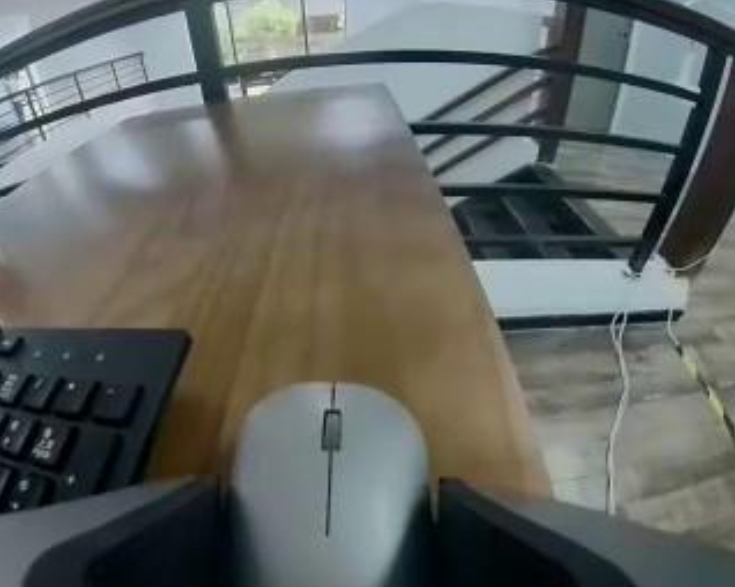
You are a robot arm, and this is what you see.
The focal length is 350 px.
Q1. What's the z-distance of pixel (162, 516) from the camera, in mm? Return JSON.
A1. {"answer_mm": 56}

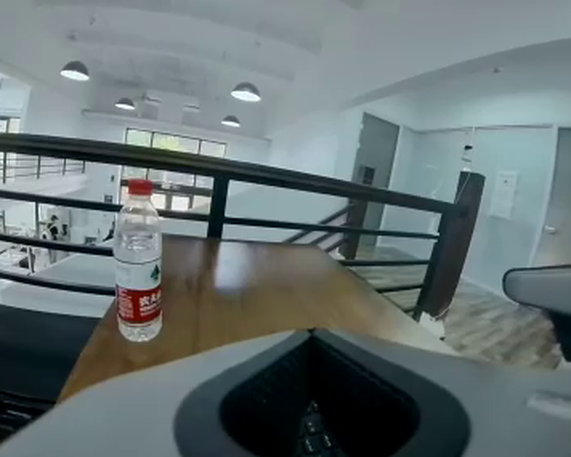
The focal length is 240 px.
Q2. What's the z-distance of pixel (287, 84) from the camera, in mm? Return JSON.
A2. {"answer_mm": 4772}

